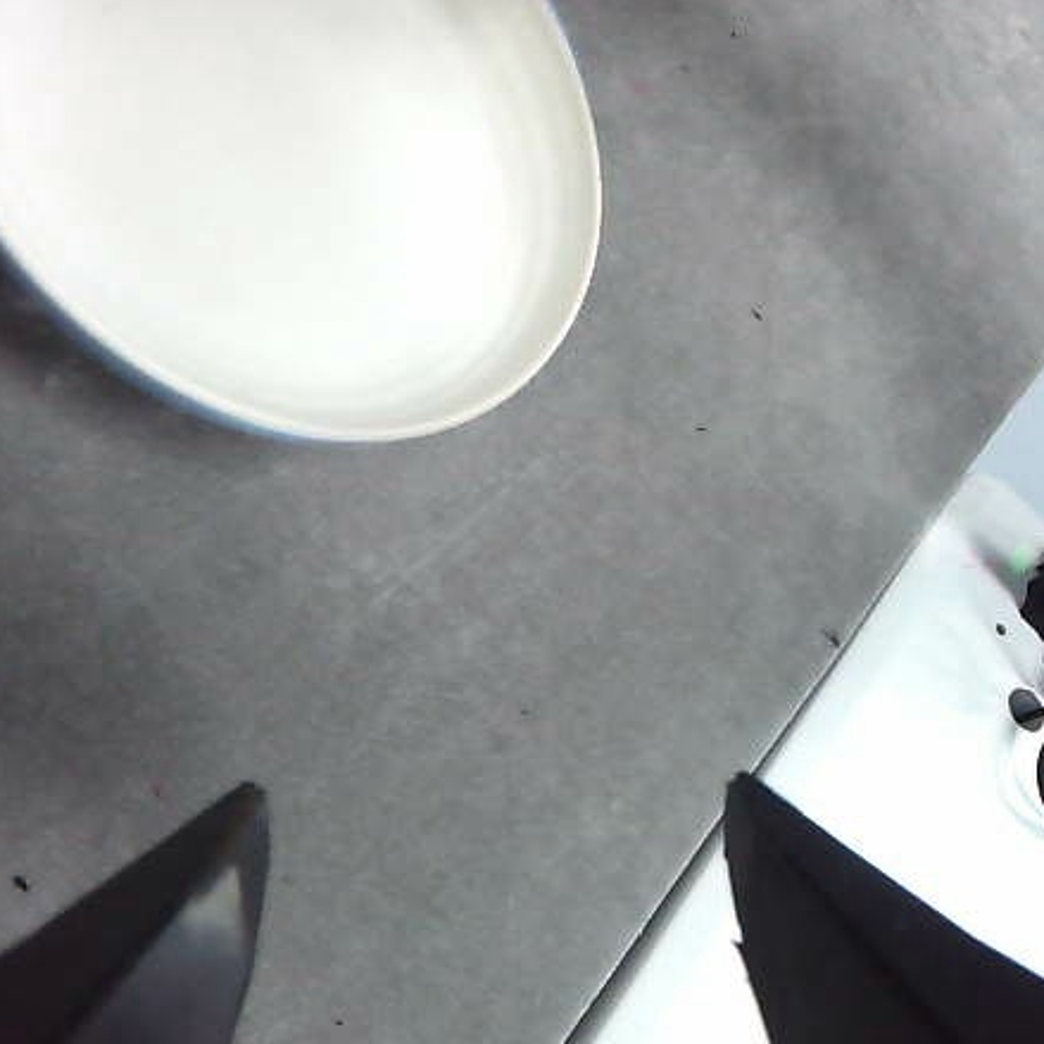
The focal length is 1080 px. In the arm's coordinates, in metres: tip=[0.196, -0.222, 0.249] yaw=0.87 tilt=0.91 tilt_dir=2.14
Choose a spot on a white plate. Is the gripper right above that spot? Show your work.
White plate: pixel (305, 198)
Spot straight below the gripper: (225, 1011)
Offset right in the picture ~ -0.012 m (measured parallel to the ground, though from here the point appears right of the landing spot)
Offset up in the picture ~ 0.249 m
Picture right, in the arm's axes = (cos(yaw), sin(yaw)) = (cos(0.87), sin(0.87)) = (0.645, 0.764)
Picture up, in the arm's axes = (-sin(yaw), cos(yaw)) = (-0.764, 0.645)
Move = offset right * picture right + offset up * picture up = -0.012 * (0.645, 0.764) + 0.249 * (-0.764, 0.645) = (-0.198, 0.151) m
Goal = tip + move = (0.196, -0.222) + (-0.198, 0.151) = (-0.002, -0.071) m
Distance to move = sqrt((-0.198)**2 + 0.151**2) = 0.249 m
Lined up (within 0.02 m)? 0.249 >= 0.02, so no
